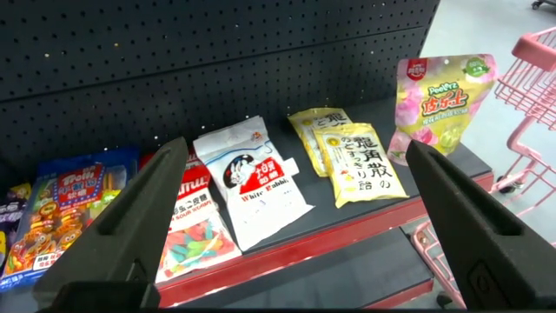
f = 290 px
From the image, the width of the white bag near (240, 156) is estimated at 11.9cm.
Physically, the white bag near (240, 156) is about 20.5cm in length.
